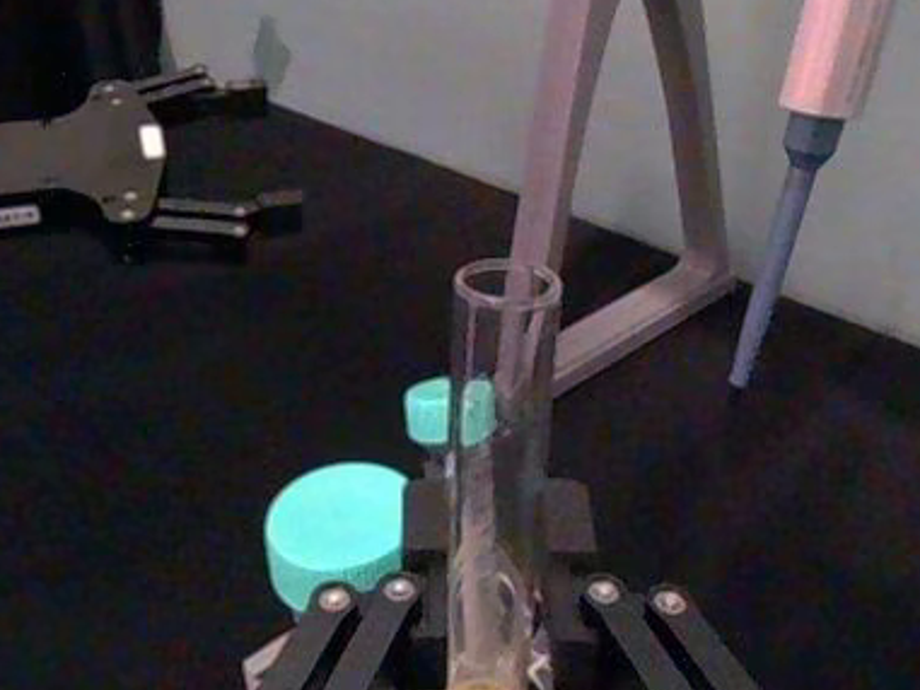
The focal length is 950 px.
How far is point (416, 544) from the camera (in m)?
0.142
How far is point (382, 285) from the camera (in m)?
0.550
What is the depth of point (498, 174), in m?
0.677
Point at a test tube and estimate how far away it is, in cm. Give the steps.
Location: (486, 449)
Edge pixels: (447, 476), (541, 482)
Size in the image = sqrt((541 - 447)^2 + (482 - 476)^2) = 94 px
Actual size ≈ 1.4 cm
Depth = focal length * actual size / size in the image = 950 * 1.4 / 94 = 14.1 cm
